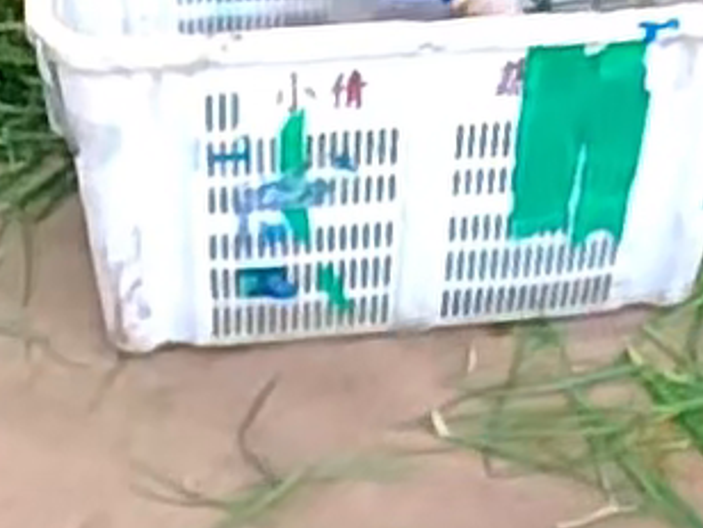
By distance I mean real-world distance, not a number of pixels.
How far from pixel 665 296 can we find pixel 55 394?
2.117 feet

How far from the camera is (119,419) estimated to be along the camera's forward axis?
1.476 meters

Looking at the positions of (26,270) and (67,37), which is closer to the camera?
(67,37)

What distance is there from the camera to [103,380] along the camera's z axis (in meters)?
1.529

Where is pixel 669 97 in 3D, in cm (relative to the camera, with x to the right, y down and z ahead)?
(30.4, -15.9, 145.8)

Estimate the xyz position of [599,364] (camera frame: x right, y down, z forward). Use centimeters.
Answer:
(25.3, 10.3, 157.1)

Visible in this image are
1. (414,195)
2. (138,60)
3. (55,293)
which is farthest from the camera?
(55,293)

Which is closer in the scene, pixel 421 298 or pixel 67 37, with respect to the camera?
pixel 67 37

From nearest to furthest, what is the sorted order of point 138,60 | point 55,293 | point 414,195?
point 138,60 → point 414,195 → point 55,293

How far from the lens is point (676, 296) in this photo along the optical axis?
64.96 inches

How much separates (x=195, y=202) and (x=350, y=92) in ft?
0.576

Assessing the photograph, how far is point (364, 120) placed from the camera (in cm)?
141.0

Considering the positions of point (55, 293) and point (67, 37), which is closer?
point (67, 37)

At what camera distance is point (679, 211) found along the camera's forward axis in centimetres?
157.5

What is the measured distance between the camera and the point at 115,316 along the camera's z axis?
1.515 meters

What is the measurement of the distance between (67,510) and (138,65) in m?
0.400

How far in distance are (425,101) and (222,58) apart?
0.651ft

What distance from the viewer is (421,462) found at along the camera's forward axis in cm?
143.5

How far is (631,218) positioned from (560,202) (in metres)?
0.091

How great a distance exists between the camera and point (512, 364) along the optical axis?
156.8cm

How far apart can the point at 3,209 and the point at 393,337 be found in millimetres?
497

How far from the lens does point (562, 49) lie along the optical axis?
1.415m

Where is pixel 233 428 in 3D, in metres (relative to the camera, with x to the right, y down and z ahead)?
(-0.112, 0.157, 1.472)
